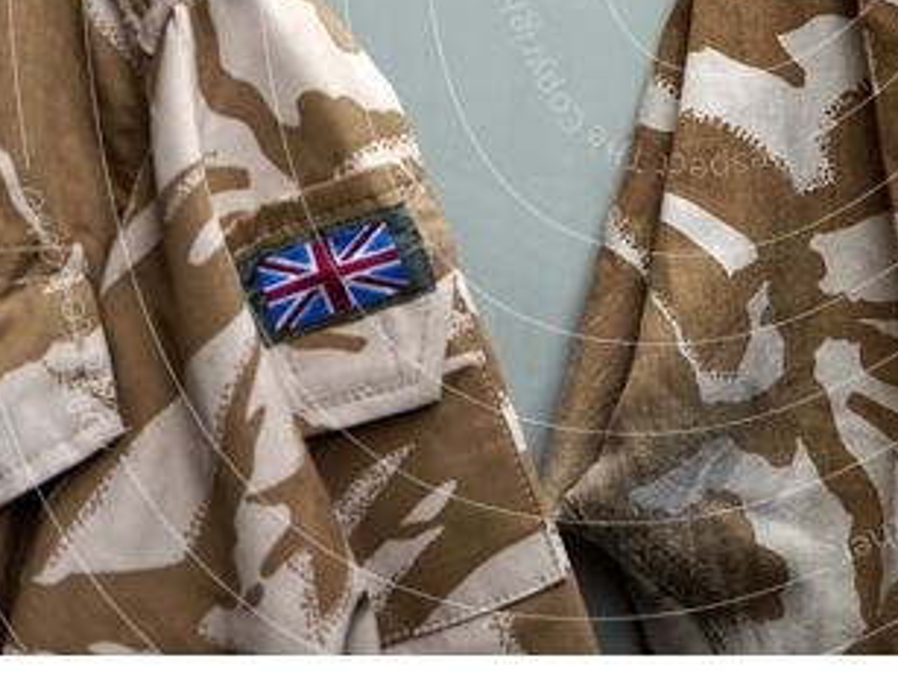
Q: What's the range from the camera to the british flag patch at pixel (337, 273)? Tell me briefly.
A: Roughly 91.3 centimeters.
